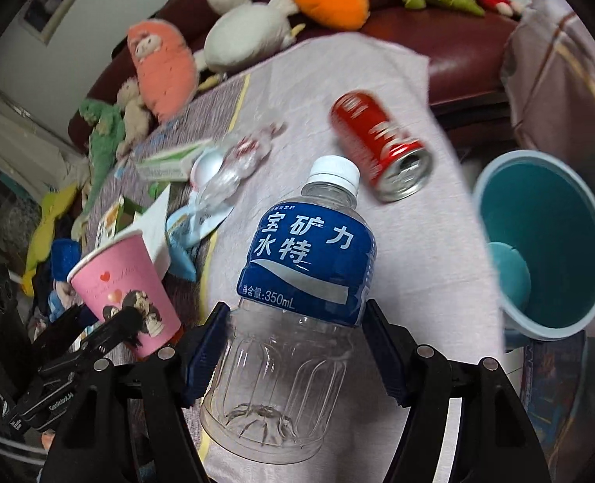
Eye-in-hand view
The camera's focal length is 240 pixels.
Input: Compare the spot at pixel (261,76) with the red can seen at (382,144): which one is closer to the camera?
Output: the red can seen at (382,144)
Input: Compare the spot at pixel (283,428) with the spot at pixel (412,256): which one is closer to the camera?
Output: the spot at pixel (283,428)
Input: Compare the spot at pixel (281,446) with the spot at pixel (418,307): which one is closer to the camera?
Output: the spot at pixel (281,446)
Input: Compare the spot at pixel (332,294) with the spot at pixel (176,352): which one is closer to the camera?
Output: the spot at pixel (176,352)
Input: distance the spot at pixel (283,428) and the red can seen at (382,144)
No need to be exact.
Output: 18 cm
